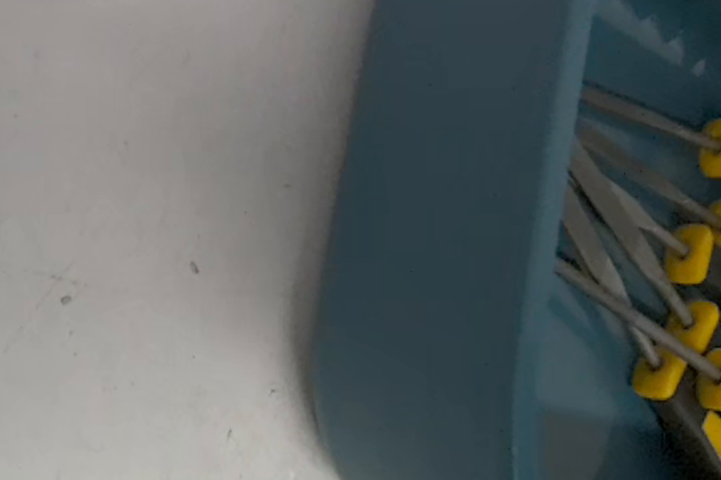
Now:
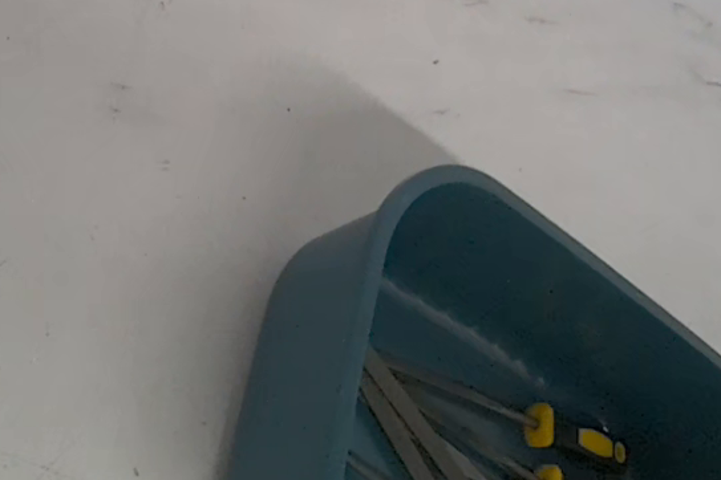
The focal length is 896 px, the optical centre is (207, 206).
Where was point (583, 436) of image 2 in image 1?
out of view
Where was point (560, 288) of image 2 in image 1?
out of view
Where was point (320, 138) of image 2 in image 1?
out of view
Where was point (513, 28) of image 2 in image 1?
out of view
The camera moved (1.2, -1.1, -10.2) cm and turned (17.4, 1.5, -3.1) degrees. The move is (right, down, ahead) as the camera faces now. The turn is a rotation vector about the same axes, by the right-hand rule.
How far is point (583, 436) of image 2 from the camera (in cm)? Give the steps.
In image 1: out of view, so can't triangulate
Estimated depth ≈ 38.2 cm
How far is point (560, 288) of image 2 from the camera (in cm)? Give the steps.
In image 1: out of view, so can't triangulate
Estimated depth ≈ 33.3 cm
